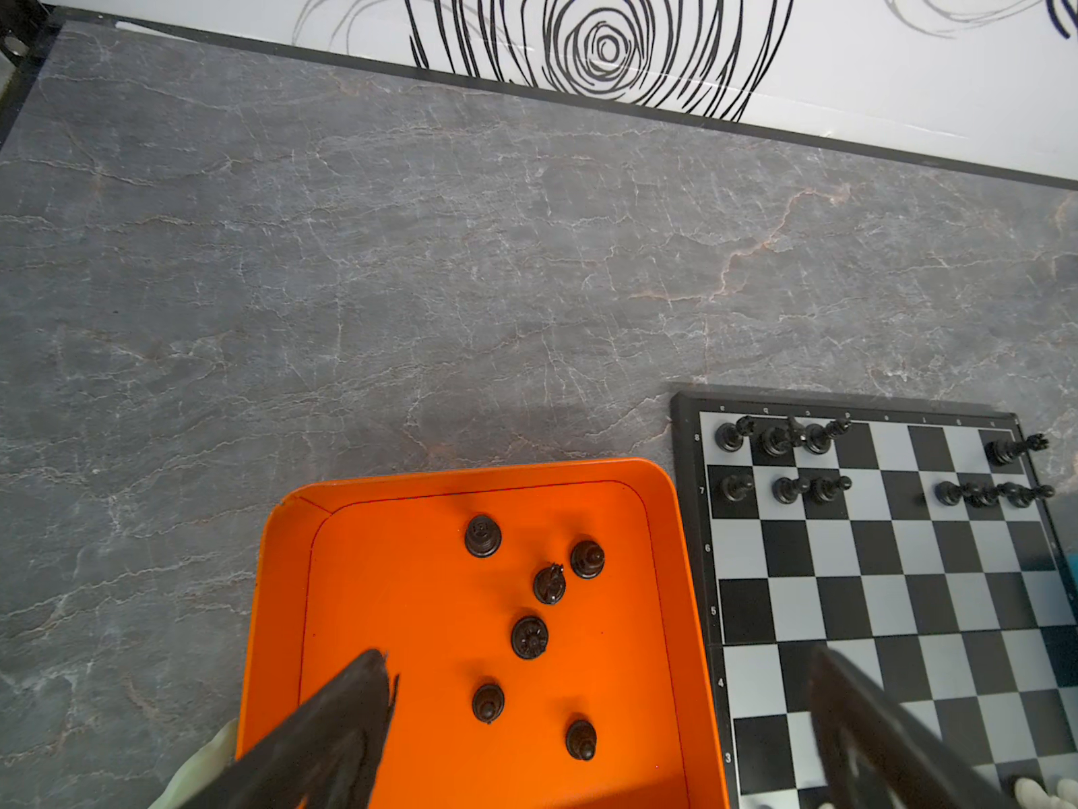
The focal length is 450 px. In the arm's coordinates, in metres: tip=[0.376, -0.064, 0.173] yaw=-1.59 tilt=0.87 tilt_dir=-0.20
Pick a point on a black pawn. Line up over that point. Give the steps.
Black pawn: at (730, 436)
Where the gripper would land: (534, 635)
Error right in the picture ≈ 0.116 m
Error up in the picture ≈ 0.105 m
Picture right, in the arm's axes = (cos(yaw), sin(yaw)) = (cos(-1.59), sin(-1.59)) = (-0.019, -1.000)
Picture up, in the arm's axes = (-sin(yaw), cos(yaw)) = (1.000, -0.019)
Move = error right · picture right + error up · picture up = 0.116 · (-0.019, -1.000) + 0.105 · (1.000, -0.019) = (0.103, -0.118) m
Goal = tip + move = (0.376, -0.064) + (0.103, -0.118) = (0.479, -0.182) m
Distance to move = √(0.103² + (-0.118)²) = 0.157 m
Lined up already (within 0.02 m)? 0.157 ≥ 0.02, so no
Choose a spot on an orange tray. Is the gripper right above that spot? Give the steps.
Orange tray: at (370, 577)
Where the gripper would land: (534, 635)
Error right in the picture ≈ -0.085 m
Error up in the picture ≈ 0.027 m
Picture right, in the arm's axes = (cos(yaw), sin(yaw)) = (cos(-1.59), sin(-1.59)) = (-0.019, -1.000)
Picture up, in the arm's axes = (-sin(yaw), cos(yaw)) = (1.000, -0.019)
Move = error right · picture right + error up · picture up = -0.085 · (-0.019, -1.000) + 0.027 · (1.000, -0.019) = (0.029, 0.084) m
Goal = tip + move = (0.376, -0.064) + (0.029, 0.084) = (0.405, 0.020) m
Distance to move = √(0.029² + 0.084²) = 0.089 m
Lined up (within 0.02 m)? 0.089 ≥ 0.02, so no
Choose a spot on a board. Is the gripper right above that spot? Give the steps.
Board: at (927, 588)
Where the gripper would land: (534, 635)
Error right in the picture ≈ 0.245 m
Error up in the picture ≈ 0.022 m
Picture right, in the arm's axes = (cos(yaw), sin(yaw)) = (cos(-1.59), sin(-1.59)) = (-0.019, -1.000)
Picture up, in the arm's axes = (-sin(yaw), cos(yaw)) = (1.000, -0.019)
Move = error right · picture right + error up · picture up = 0.245 · (-0.019, -1.000) + 0.022 · (1.000, -0.019) = (0.017, -0.245) m
Goal = tip + move = (0.376, -0.064) + (0.017, -0.245) = (0.393, -0.309) m
Distance to move = √(0.017² + (-0.245)²) = 0.246 m
Lined up (within 0.02 m)? 0.246 ≥ 0.02, so no
